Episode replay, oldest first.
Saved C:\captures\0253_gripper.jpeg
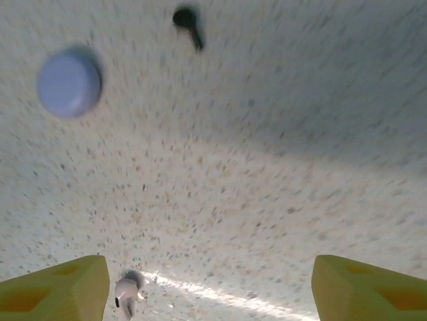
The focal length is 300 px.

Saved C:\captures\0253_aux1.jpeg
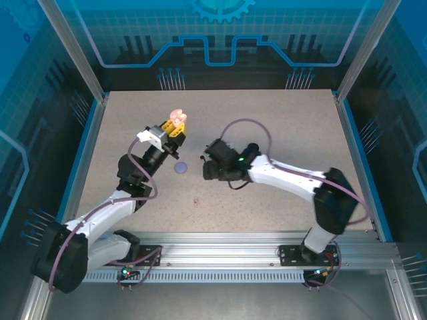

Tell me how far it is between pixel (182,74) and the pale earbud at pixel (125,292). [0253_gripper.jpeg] Around 160 millimeters.
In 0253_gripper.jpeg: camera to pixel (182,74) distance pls Around 210 millimeters.
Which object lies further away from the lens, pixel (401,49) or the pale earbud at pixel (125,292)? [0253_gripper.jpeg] The pale earbud at pixel (125,292).
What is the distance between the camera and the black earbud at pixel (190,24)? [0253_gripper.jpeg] Around 201 millimeters.
